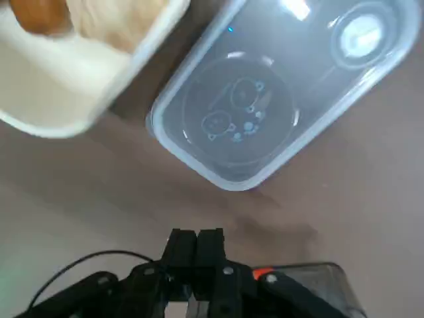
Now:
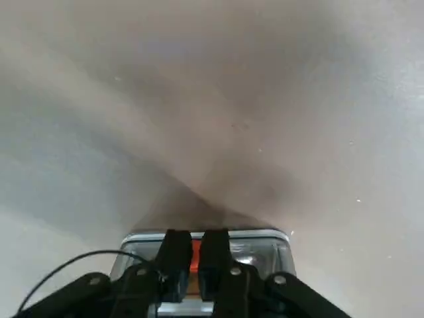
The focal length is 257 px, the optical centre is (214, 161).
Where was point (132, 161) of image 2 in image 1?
[240, 252]
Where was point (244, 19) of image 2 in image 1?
[308, 200]
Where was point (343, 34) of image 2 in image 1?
[351, 206]
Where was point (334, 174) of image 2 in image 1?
[350, 261]
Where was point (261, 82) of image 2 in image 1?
[313, 221]
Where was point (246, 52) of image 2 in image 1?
[307, 211]
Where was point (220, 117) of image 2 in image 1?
[292, 234]
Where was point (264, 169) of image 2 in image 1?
[311, 258]
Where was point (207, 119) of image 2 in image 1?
[285, 235]
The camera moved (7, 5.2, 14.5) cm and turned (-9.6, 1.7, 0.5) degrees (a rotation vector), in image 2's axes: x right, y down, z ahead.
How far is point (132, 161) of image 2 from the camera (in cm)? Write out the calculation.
Same point in image 1: (240, 252)
Lens distortion: small
With the camera's turn undone = (240, 252) rotated by (9.6, -1.7, -0.5) degrees = (232, 205)
Disparity in x = 232 - 132 = 100 px
Pixels from centre = 232 - 214 = 18 px
Depth = (focal length * move right - pixels from centre * move ahead) / disparity = (257 * 7 - 18 * 14.5) / 100 = (1799 - 261) / 100 = 1538 / 100 = 15.4 cm
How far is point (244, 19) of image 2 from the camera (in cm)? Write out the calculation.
Same point in image 1: (308, 200)
Lens distortion: small
With the camera's turn undone = (308, 200) rotated by (9.6, -1.7, -0.5) degrees = (299, 156)
Disparity in y = 156 - 19 = 137 px
Pixels from centre = 156 - 161 = -5 px
Depth = (focal length * move down - pixels from centre * move ahead) / disparity = (257 * 5.2 - (-5) * 14.5) / 137 = (1336.4 - (-72.5)) / 137 = 1408.9 / 137 = 10.3 cm
